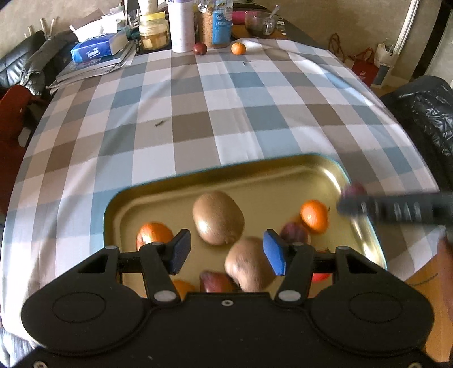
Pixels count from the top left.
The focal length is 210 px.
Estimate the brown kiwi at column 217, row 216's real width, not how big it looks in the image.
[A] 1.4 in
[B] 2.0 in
[B] 2.0 in
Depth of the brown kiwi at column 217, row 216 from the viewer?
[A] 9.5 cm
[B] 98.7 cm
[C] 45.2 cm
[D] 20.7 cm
[D] 20.7 cm
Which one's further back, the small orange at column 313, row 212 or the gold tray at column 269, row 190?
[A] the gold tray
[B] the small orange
[A] the gold tray
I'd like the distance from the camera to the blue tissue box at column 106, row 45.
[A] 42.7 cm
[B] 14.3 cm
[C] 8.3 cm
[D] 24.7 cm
[A] 42.7 cm
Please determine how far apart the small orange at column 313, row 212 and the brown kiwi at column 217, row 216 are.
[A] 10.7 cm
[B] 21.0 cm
[A] 10.7 cm
